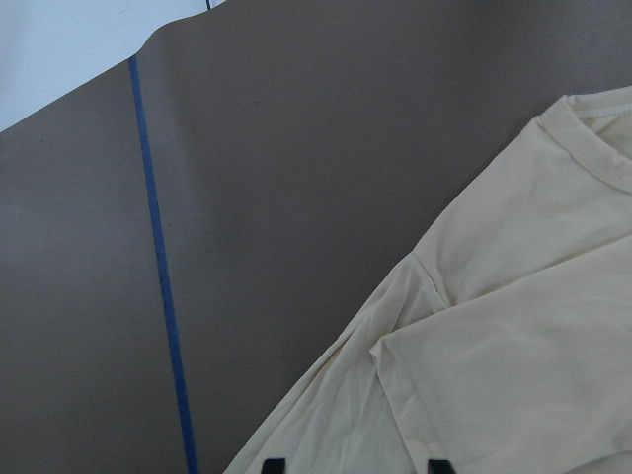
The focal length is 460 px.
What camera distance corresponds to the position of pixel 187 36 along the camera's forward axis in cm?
43.9

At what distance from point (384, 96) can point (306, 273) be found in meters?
0.15

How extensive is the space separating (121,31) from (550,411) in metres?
0.66

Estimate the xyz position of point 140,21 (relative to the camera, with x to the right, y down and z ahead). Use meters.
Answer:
(-0.237, -0.288, 0.613)

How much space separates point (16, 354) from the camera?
1.460ft

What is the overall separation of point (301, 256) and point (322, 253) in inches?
0.67

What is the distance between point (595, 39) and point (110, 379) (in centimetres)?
45.2

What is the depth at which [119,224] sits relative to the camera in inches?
16.70

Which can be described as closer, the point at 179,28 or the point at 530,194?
the point at 530,194

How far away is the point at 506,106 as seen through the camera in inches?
12.28

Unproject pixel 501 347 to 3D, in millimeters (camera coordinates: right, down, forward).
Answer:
(113, 69, 281)

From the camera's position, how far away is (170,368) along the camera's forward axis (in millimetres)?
373

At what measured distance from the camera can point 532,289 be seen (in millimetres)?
281

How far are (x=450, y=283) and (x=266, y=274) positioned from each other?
140mm

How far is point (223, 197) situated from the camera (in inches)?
15.19

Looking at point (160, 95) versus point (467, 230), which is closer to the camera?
point (467, 230)

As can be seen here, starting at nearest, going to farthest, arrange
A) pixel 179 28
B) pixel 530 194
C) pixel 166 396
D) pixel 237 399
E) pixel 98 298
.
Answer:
pixel 530 194
pixel 237 399
pixel 166 396
pixel 98 298
pixel 179 28

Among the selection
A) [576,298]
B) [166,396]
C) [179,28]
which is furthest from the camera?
[179,28]

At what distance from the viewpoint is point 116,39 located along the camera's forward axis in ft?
2.05

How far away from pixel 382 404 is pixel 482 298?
9.6 centimetres

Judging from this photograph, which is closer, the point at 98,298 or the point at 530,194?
the point at 530,194

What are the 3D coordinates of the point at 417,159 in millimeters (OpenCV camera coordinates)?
(72, -55, 328)

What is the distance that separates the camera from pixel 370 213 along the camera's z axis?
33.4cm
